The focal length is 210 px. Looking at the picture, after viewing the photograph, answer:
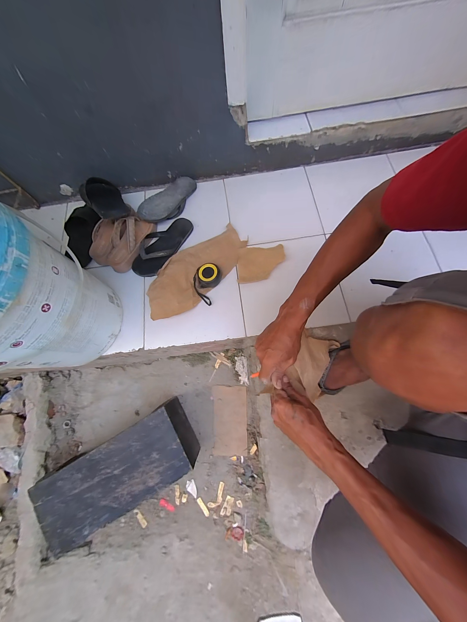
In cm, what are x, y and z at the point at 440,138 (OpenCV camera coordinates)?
(71.6, -59.6, 70.7)

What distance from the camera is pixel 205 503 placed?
26.88 inches

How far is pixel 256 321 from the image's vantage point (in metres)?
0.620

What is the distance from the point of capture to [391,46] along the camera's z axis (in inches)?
22.21

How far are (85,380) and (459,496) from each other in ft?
3.294

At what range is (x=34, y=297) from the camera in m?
0.357

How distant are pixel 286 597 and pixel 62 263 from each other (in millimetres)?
1118

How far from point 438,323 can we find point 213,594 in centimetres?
98.6

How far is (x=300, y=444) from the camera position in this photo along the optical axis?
358mm

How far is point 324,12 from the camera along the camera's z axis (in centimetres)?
49.4

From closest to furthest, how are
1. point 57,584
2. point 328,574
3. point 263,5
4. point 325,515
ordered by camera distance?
point 328,574, point 325,515, point 263,5, point 57,584

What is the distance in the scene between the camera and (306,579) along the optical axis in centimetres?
60.9

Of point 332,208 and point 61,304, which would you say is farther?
point 332,208

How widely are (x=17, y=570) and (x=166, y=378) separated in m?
0.654

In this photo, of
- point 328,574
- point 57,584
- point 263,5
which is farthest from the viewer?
point 57,584

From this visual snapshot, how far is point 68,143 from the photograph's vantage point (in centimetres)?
59.8

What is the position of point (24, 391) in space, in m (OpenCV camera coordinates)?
(-0.714, 0.274, 0.700)

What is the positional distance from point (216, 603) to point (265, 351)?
0.827m

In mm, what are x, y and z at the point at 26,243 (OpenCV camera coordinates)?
(-346, -112, 342)

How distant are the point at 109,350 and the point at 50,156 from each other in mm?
615

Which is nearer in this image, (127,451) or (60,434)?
(127,451)

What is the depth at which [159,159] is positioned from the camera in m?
0.679

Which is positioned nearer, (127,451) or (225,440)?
(127,451)
